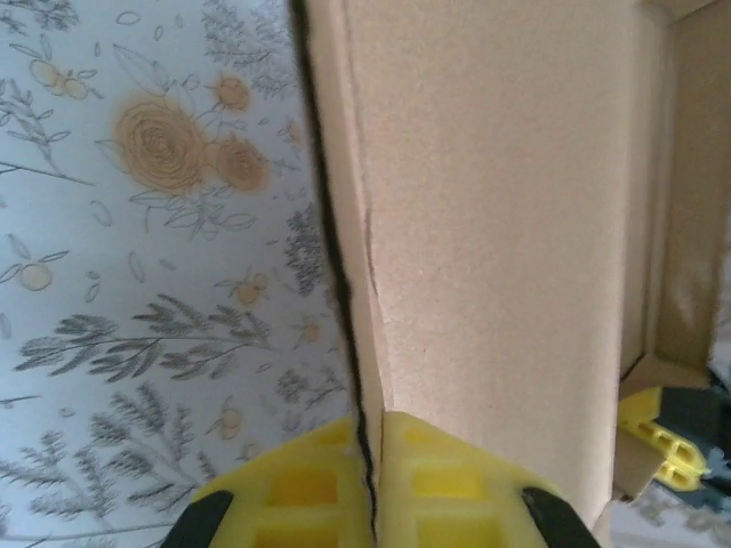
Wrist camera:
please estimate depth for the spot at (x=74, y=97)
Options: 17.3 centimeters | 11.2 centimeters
17.3 centimeters

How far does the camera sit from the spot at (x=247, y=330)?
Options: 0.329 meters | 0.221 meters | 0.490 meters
0.221 meters

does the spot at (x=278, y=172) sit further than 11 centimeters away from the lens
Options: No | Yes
Yes

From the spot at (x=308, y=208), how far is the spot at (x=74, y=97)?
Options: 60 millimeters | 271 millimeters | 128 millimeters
128 millimeters

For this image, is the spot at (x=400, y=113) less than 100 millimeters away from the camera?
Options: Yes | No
No

